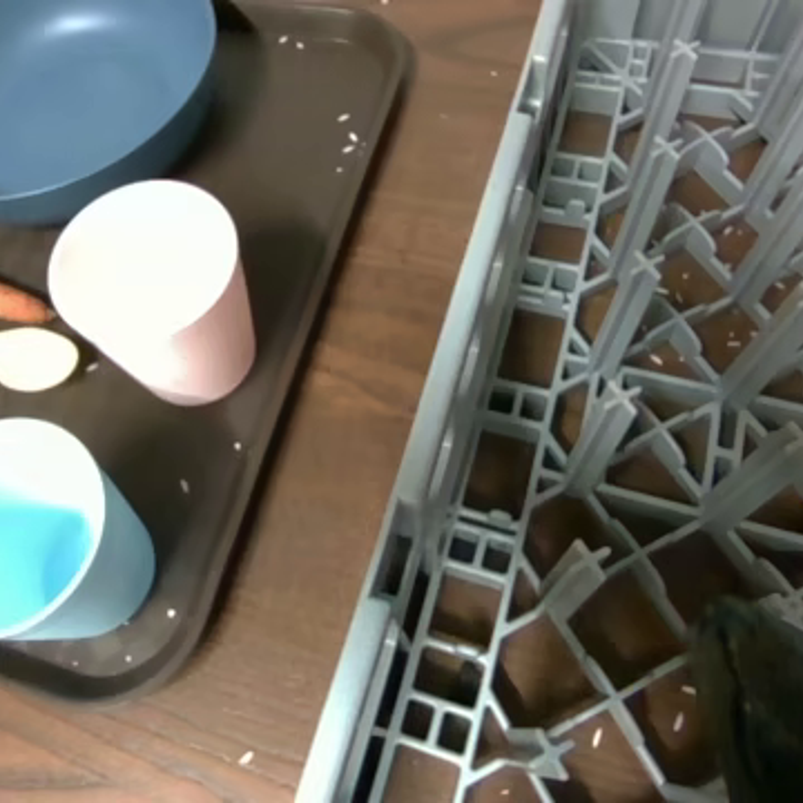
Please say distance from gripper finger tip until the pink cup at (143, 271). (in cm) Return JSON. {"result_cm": 25.7}
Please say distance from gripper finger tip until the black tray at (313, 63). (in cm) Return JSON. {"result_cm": 41.7}
